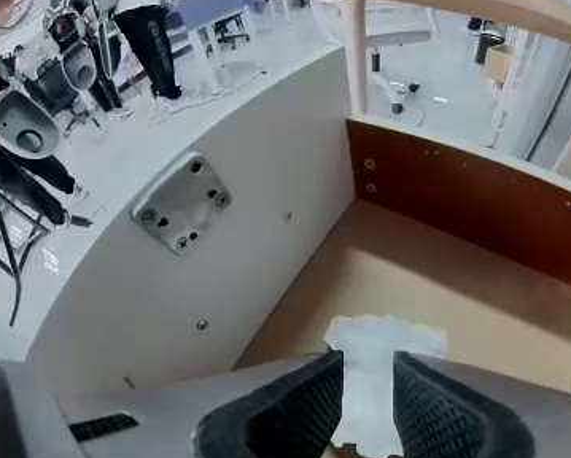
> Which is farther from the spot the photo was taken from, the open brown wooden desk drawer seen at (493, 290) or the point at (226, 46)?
point at (226, 46)
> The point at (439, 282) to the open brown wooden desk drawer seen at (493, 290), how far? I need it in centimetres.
5.1
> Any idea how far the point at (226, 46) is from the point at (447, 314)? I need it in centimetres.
366.0
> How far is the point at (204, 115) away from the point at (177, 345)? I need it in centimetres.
183.5
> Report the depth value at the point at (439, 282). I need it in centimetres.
17.5
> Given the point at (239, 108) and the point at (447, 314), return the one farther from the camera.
point at (447, 314)
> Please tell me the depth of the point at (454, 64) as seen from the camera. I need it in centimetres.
134.3
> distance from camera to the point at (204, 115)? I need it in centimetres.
168.0
